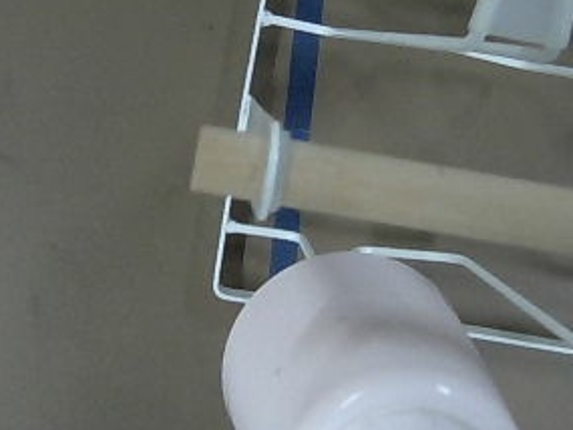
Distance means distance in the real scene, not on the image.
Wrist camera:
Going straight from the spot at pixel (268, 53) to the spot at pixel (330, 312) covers 13.7 cm.
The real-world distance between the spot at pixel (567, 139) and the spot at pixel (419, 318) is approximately 15.3 cm.
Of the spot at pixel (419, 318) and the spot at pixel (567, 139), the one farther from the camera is the spot at pixel (567, 139).
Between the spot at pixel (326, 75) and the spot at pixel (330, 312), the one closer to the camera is the spot at pixel (330, 312).
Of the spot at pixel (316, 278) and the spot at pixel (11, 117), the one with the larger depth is the spot at pixel (11, 117).
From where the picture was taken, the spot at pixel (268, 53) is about 34.6 cm away.
